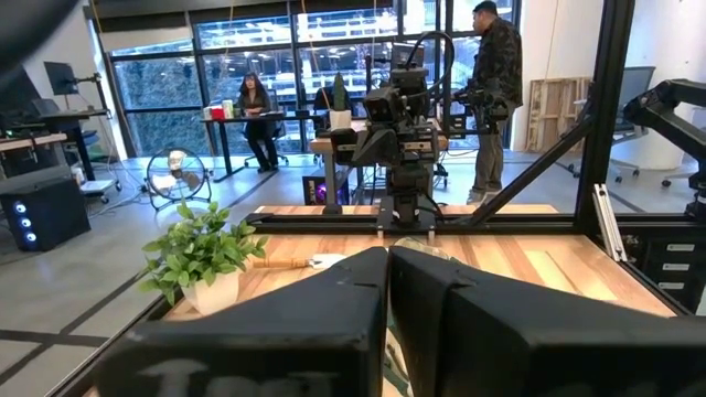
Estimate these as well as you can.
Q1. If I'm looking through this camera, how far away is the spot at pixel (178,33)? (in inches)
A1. 175

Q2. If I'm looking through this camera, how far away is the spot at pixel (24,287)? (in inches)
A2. 91

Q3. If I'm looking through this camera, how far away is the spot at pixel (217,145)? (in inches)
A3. 184

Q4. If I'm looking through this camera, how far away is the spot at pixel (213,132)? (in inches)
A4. 182

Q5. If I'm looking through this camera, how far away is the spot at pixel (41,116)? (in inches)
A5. 142

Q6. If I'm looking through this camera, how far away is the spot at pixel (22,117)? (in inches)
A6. 138

